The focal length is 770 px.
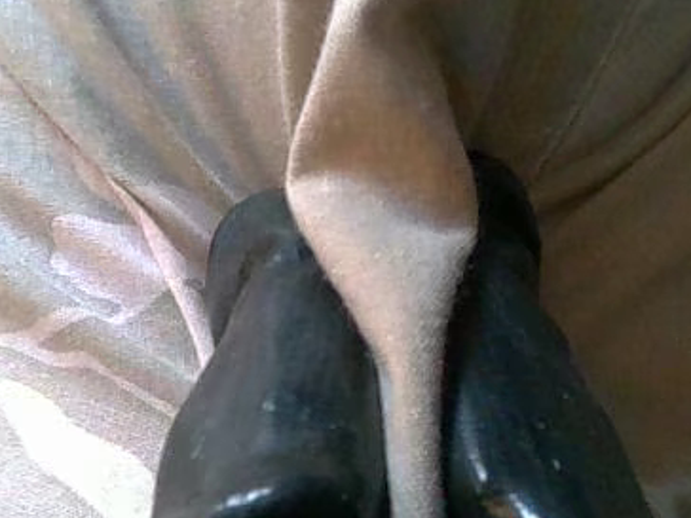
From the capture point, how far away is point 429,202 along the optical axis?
0.063m

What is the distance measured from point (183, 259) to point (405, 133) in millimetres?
44

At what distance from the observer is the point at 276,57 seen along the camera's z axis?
8.1cm

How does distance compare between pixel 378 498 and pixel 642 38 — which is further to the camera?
pixel 642 38

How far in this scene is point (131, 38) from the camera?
0.292 feet

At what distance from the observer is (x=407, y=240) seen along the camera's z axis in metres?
0.062

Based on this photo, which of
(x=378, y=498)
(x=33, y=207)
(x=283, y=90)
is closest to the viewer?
(x=378, y=498)

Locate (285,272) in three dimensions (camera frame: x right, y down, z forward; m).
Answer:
(-0.005, 0.001, 0.063)

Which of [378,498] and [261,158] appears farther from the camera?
[261,158]

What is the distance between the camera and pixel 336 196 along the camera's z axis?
64 mm

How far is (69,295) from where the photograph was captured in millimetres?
101

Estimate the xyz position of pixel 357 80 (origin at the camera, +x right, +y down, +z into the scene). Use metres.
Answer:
(0.001, -0.014, 0.063)

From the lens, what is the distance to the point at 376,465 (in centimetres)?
5.5

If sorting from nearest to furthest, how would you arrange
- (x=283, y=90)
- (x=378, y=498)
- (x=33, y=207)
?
(x=378, y=498)
(x=283, y=90)
(x=33, y=207)

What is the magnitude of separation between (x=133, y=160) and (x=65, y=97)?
1.1cm

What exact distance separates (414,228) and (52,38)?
5.6cm

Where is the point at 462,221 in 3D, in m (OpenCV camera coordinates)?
(0.010, -0.003, 0.063)

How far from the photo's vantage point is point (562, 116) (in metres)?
0.092

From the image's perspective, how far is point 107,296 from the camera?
101 mm

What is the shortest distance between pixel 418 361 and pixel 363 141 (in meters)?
0.019

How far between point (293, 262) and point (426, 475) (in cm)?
2.0
